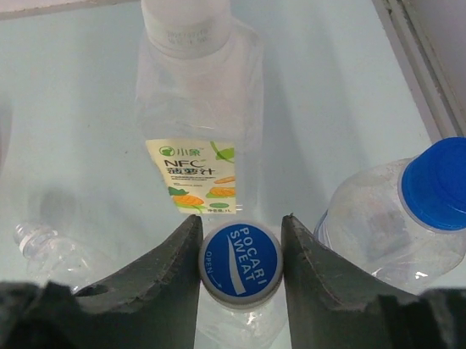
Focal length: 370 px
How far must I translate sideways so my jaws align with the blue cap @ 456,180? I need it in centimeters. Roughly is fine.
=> right 7 cm
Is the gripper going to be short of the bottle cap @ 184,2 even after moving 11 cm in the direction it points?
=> no
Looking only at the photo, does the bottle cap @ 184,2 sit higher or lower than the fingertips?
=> higher
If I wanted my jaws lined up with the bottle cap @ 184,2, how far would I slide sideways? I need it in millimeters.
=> left 25 mm
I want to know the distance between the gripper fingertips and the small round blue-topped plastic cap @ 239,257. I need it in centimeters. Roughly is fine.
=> 3 cm
